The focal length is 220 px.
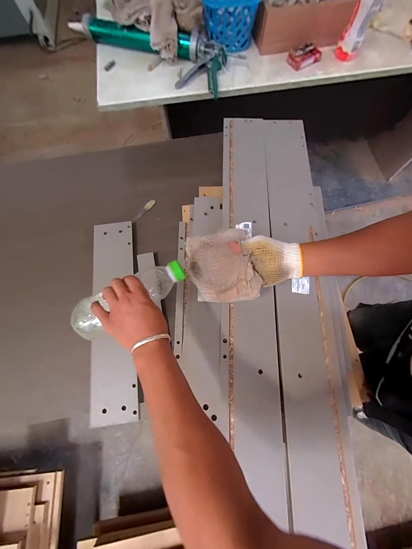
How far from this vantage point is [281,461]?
1.327 feet

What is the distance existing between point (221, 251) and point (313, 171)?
1347 mm

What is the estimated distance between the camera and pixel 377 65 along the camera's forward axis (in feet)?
2.203

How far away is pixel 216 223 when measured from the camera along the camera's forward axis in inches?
23.35

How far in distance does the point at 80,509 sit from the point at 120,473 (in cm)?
17.6

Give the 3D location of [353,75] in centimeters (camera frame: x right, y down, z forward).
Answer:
(45.2, -60.8, 68.3)

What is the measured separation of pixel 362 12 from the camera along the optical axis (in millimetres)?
597

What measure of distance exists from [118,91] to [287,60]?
0.520m

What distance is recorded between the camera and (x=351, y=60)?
0.672 metres

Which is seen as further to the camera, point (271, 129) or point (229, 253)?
point (271, 129)

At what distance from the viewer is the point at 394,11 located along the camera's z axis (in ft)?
2.365

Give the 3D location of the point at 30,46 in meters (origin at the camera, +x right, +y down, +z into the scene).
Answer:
(-1.376, -1.787, 1.746)

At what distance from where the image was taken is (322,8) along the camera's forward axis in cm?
62.4

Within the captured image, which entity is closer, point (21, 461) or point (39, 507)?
point (39, 507)

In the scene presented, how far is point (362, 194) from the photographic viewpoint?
1393mm

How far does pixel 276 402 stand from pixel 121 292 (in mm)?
371

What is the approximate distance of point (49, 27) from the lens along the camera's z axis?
1.756 meters

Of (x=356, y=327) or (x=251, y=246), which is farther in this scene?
(x=356, y=327)

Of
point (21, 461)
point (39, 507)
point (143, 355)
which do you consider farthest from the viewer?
point (21, 461)

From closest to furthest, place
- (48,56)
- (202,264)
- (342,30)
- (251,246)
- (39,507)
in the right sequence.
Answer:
(251,246) < (202,264) < (342,30) < (39,507) < (48,56)

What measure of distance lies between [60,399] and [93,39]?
1064mm

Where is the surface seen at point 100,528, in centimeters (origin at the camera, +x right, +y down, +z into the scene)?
(-40.3, 97.7, 85.7)

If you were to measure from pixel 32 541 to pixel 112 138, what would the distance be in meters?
2.114
